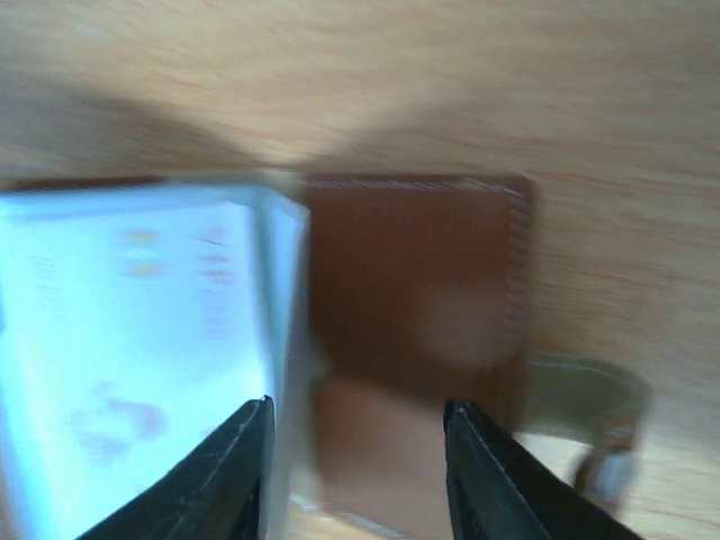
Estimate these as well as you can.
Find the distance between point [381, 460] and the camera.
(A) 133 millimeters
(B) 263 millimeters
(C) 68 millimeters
A
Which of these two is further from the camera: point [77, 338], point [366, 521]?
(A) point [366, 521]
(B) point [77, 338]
A
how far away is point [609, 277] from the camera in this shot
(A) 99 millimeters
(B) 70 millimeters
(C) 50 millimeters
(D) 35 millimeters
A
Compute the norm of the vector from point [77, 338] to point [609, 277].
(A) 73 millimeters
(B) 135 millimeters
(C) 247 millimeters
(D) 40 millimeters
B
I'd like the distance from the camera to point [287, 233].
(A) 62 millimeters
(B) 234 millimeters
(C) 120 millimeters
C
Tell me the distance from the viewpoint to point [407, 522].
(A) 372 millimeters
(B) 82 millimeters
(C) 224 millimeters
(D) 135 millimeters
D
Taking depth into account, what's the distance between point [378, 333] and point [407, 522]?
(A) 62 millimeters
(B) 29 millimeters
A
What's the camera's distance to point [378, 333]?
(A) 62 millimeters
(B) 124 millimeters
B
